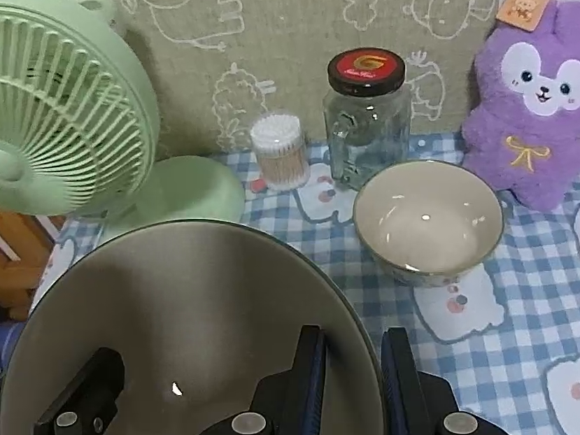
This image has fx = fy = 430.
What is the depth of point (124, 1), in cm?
35.2
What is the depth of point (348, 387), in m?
0.108
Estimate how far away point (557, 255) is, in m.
0.395
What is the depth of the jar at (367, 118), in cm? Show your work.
True size ≈ 8.3 cm
Opposite edges: (324, 122), (411, 116)
Apparent size = sqrt((411 - 324)^2 + (122 - 116)^2) = 87 px
Depth = focal length * true size / apparent size = 430 * 8.3 / 87 = 41.0 cm
